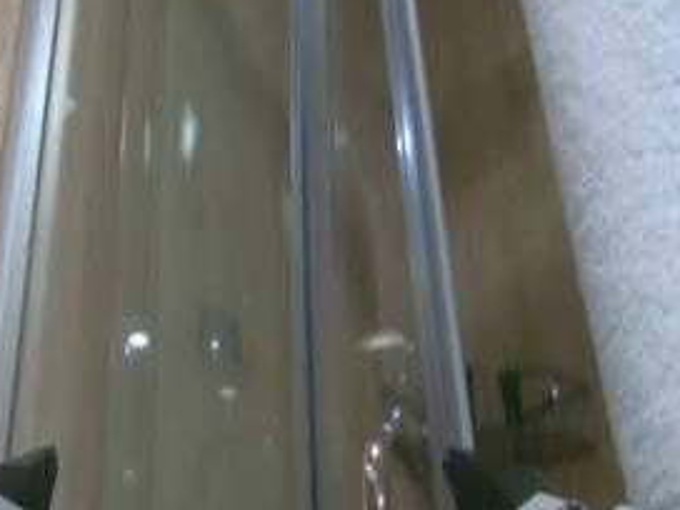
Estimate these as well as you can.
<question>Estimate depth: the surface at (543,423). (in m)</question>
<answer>approximately 1.243 m</answer>
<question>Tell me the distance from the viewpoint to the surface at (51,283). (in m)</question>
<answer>approximately 0.740 m</answer>
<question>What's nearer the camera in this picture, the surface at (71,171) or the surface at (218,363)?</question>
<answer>the surface at (218,363)</answer>
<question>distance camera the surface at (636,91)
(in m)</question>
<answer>approximately 0.375 m</answer>
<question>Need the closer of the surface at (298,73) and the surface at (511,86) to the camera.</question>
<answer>the surface at (298,73)</answer>
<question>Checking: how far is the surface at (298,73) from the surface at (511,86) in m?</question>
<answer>approximately 0.968 m</answer>
